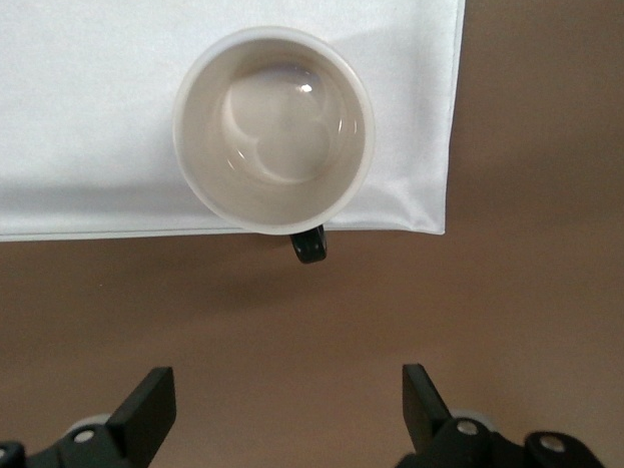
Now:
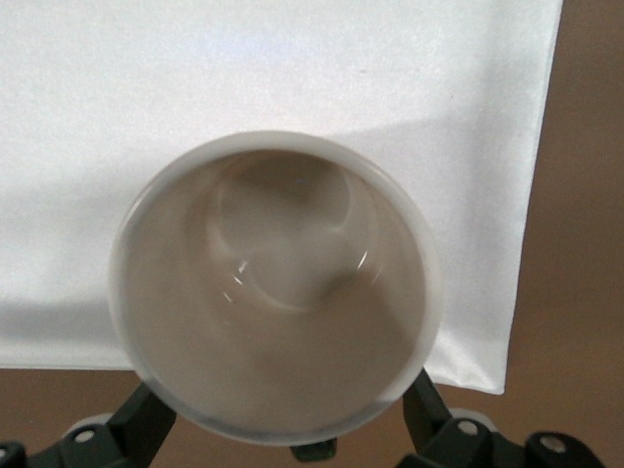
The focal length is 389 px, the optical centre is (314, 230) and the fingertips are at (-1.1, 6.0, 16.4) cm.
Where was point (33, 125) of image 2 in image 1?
[87, 49]
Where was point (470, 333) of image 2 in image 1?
[419, 188]
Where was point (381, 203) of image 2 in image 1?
[345, 92]
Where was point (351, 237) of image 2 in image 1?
[326, 123]
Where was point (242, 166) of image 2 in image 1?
[244, 70]
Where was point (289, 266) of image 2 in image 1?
[284, 144]
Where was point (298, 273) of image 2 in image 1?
[291, 149]
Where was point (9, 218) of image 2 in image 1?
[76, 124]
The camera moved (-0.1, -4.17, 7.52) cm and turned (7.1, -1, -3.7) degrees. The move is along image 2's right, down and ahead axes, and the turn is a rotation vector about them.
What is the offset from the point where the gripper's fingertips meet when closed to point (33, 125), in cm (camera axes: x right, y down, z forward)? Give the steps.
Same point in image 1: (87, 49)
Lens distortion: small
Without the rotation = (87, 49) rotated by (-7.1, 1, 3.7) degrees = (117, 93)
Disparity in x = 117 - 33 = 84 px
Pixels from centre = 117 - 314 = -197 px
Depth = (focal length × move right - pixels from centre × move ahead) / disparity = (389 × (-0.1) - (-197) × 7.52) / 84 = (-38.9 - (-1481.44)) / 84 = 1442.54 / 84 = 17.2 cm
Right of the camera = (x - centre x) × depth / focal length = (33 - 314) × 17.2 / 389 = -12.4 cm
Down from the camera = (y - centre y) × depth / focal length = (125 - 230) × 17.2 / 389 = -4.6 cm
From the fingertips = (right, down, depth) - fingertips = (-12.4, -4.6, 17.2) - (-1.1, 6.0, 16.4) = (-11.3, -10.6, 0.8) cm
Between the fingers? no
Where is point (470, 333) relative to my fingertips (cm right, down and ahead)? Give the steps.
Same point in image 1: (419, 188)
Lens distortion: small
Without the rotation = (419, 188) rotated by (-7.1, 1, 3.7) degrees = (427, 243)
Disparity in y = 243 - 333 = -90 px
Pixels from centre = 243 - 230 = 13 px
Depth = (focal length × move down - pixels from centre × move ahead) / disparity = (389 × (-4.17) - 13 × 7.52) / (-90) = (-1622.13 - 97.76) / (-90) = -1719.89 / (-90) = 19.1 cm
Right of the camera = (x - centre x) × depth / focal length = (470 - 314) × 19.1 / 389 = 7.7 cm
Down from the camera = (y - centre y) × depth / focal length = (333 - 230) × 19.1 / 389 = 5.1 cm
From the fingertips = (right, down, depth) - fingertips = (7.7, 5.1, 19.1) - (-1.1, 6.0, 16.4) = (8.8, -0.9, 2.7) cm
Between the fingers? no
